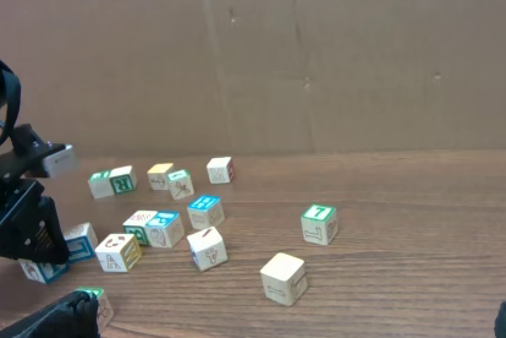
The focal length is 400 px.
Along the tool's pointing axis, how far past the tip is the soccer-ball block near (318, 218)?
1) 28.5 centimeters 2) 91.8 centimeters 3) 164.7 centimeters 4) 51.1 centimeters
1
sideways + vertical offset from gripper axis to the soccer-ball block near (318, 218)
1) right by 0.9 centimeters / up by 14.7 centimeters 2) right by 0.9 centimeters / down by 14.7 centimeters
2
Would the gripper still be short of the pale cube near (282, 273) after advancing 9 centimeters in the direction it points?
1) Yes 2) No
1
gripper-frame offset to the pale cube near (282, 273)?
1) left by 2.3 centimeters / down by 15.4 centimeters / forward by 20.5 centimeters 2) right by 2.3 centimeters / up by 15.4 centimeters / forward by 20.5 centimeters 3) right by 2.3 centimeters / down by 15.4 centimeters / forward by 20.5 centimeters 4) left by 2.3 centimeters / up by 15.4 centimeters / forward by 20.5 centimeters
1
